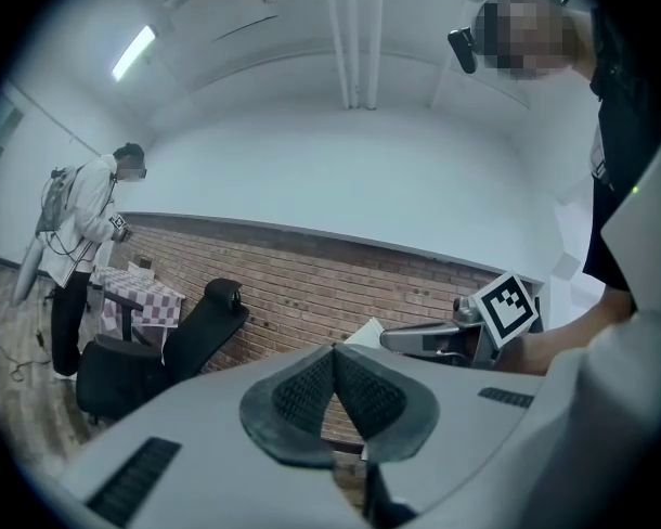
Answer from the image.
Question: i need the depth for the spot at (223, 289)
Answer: 81.6 centimetres

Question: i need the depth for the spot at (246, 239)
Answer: 114.9 centimetres

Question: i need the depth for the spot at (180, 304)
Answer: 103.5 centimetres

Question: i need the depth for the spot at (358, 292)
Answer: 98.7 centimetres

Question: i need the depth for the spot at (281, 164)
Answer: 110.5 centimetres

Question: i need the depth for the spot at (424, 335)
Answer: 17.9 centimetres

